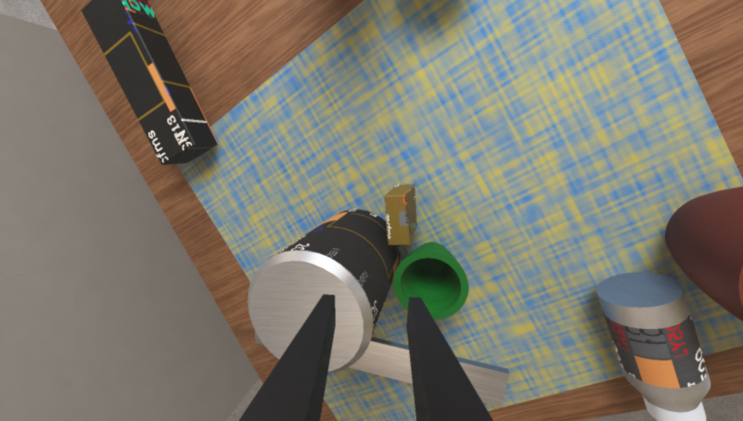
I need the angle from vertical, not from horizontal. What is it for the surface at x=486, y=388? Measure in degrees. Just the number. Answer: 90
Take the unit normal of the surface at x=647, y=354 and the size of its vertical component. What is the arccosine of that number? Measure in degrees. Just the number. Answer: 34
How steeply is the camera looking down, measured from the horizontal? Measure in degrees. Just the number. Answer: 71
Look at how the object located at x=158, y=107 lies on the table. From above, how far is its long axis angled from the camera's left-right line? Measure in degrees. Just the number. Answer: 65
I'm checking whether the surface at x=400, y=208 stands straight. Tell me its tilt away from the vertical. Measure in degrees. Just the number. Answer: 90
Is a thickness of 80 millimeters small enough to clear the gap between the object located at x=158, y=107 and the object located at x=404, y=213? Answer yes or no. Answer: yes
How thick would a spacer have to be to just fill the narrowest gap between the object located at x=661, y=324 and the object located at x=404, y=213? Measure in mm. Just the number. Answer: 133
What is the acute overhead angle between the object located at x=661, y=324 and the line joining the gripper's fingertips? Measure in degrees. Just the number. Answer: 65
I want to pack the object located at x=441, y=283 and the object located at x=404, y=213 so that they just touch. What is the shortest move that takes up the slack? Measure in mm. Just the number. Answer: 8
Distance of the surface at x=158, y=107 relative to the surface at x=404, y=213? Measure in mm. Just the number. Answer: 225
